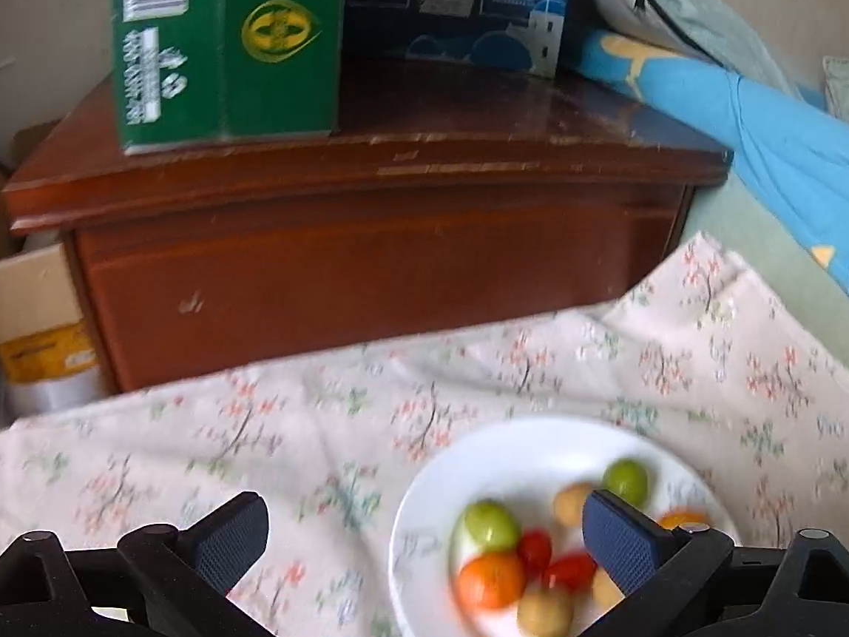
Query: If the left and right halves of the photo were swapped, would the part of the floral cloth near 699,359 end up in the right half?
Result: no
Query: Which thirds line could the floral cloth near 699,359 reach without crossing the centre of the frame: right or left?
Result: right
